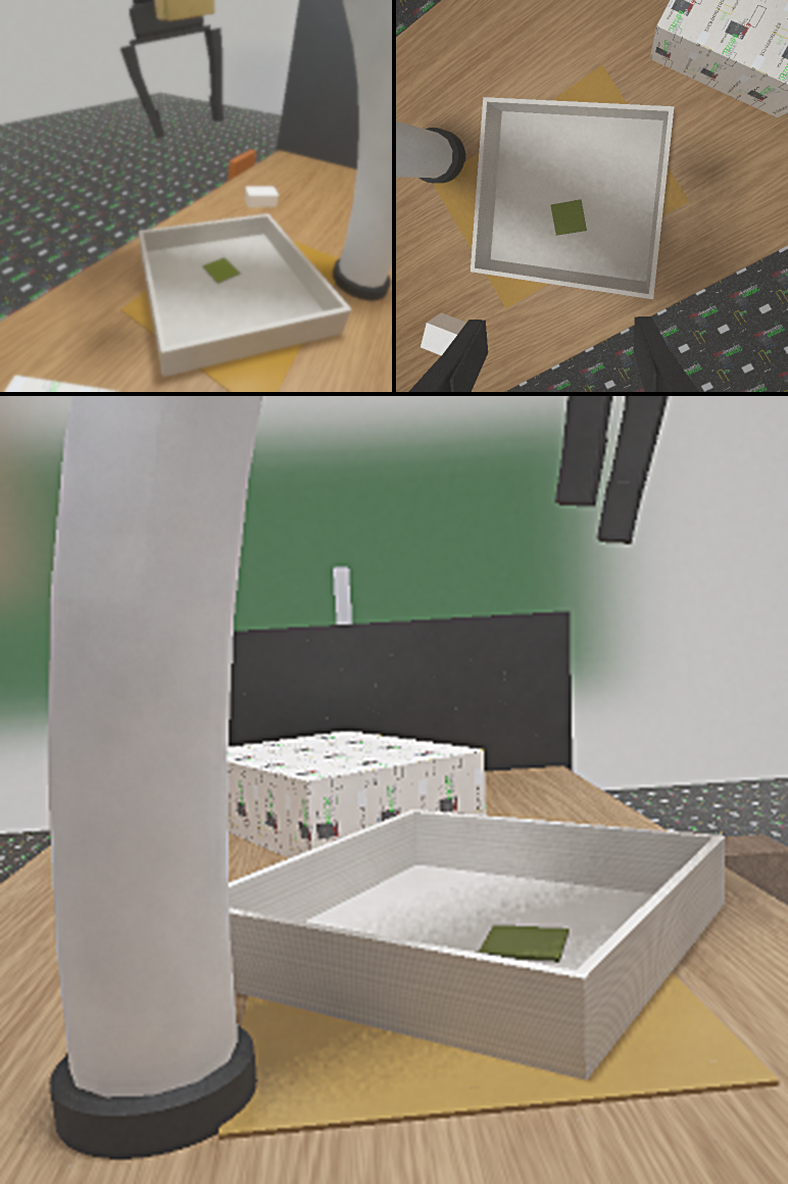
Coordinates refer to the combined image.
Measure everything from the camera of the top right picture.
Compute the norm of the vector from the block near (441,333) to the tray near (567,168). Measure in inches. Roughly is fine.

13 inches

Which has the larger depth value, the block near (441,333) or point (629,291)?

The block near (441,333)

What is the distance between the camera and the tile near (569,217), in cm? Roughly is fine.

39 centimeters

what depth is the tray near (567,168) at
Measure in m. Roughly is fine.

0.40 meters

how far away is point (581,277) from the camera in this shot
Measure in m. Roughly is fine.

0.37 meters

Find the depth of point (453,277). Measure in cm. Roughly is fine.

43 centimeters

